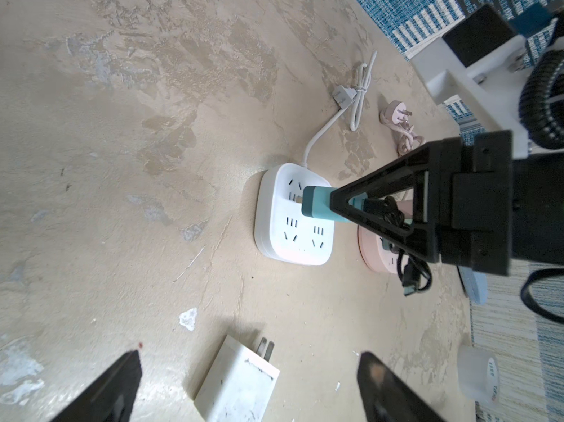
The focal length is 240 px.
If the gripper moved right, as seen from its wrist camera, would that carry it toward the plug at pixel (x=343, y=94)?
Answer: Yes.
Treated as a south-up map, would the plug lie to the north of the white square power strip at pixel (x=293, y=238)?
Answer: No.
